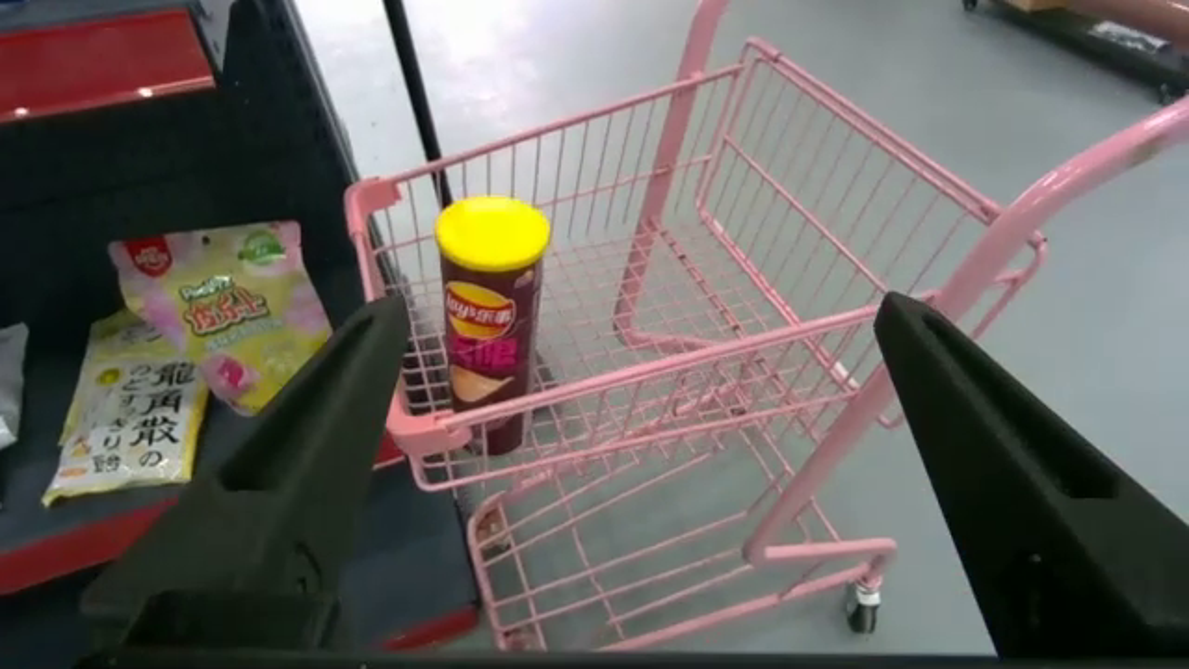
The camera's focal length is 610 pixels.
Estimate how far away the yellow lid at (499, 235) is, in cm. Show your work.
Actual span ≈ 6.6 cm
Edges: (437, 235), (548, 235)
Apparent span = 548 - 437 = 111 px
Depth = focal length · actual span / apparent span = 610 · 6.6 / 111 = 36.3 cm
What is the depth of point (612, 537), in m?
1.05
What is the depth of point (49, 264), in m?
0.69
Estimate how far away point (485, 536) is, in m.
0.99
